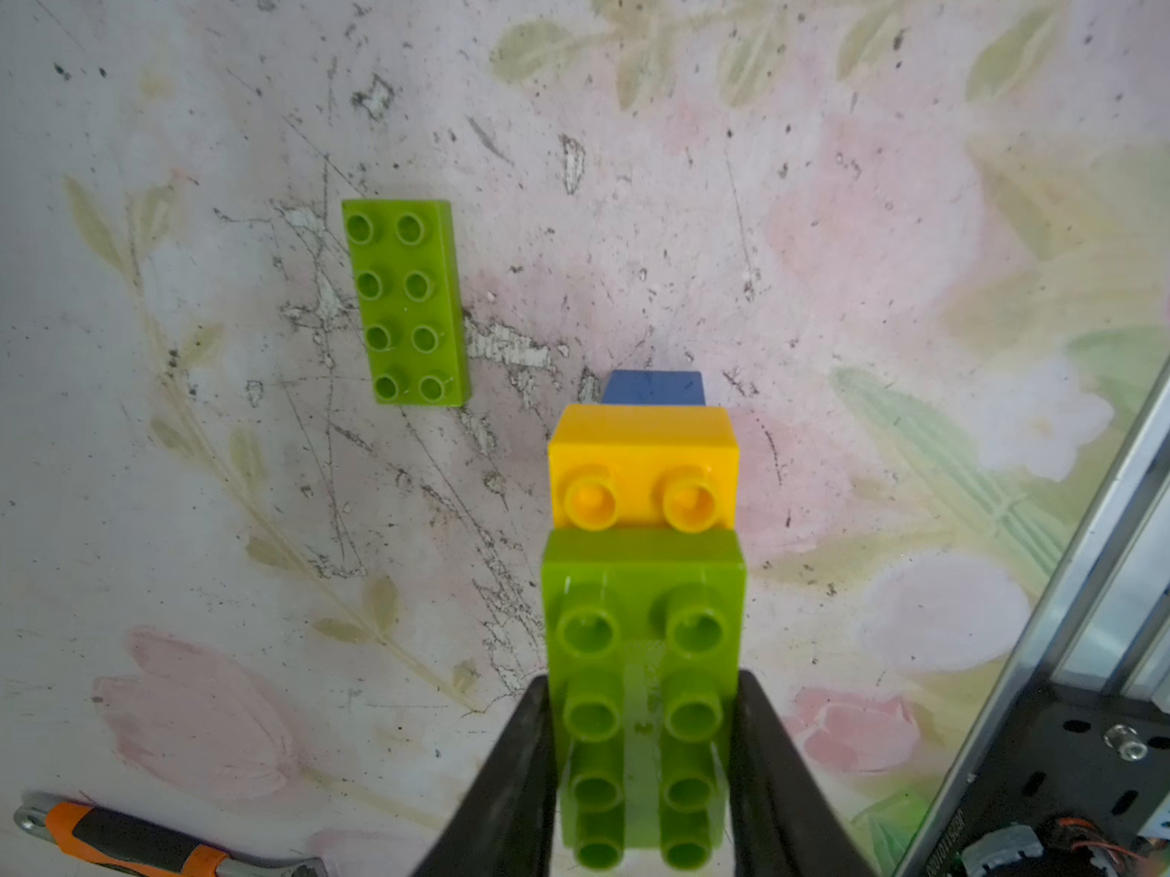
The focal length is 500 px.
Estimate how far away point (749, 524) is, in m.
0.196
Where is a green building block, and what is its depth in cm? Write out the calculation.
Location: (398, 232)
Endpoints: (360, 307), (459, 296)
Apparent span = sqrt((459 - 360)^2 + (307 - 296)^2) = 100 px
Actual span: about 3.3 cm
Depth = focal length * actual span / apparent span = 500 * 3.3 / 100 = 16.5 cm
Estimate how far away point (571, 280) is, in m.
0.169
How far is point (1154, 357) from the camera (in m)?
0.164
